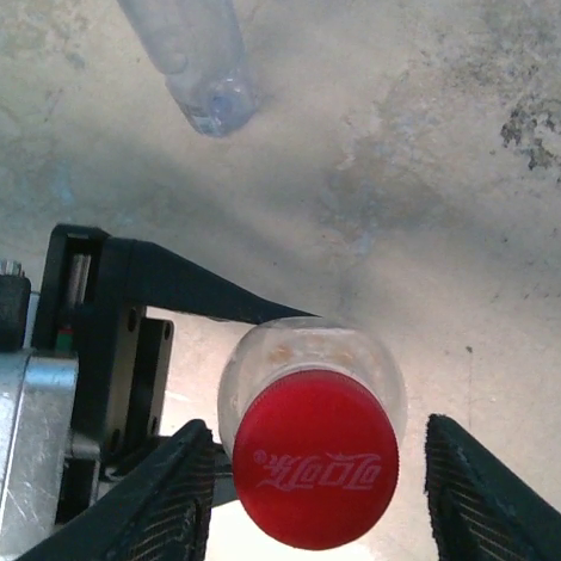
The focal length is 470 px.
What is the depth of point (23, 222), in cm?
34.1
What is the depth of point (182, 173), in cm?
34.3
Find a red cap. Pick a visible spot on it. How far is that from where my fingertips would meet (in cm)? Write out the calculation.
Where the fingertips would meet: pixel (320, 443), depth ≈ 9.6 cm
Red cap: pixel (316, 444), depth ≈ 8.4 cm
Ahead = object depth - fingertip depth = 8.4 - 9.6 = -1.2 cm
Right of the fingertips ≈ -0.1 cm
Down from the fingertips ≈ -0.4 cm
Straight-line distance = √(ahead² + right² + down²) = √((-1.2)² + (-0.1)² + (-0.4)²) = 1.3 cm
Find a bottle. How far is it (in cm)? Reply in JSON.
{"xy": [191, 41], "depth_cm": 23.7}
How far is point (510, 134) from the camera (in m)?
0.341
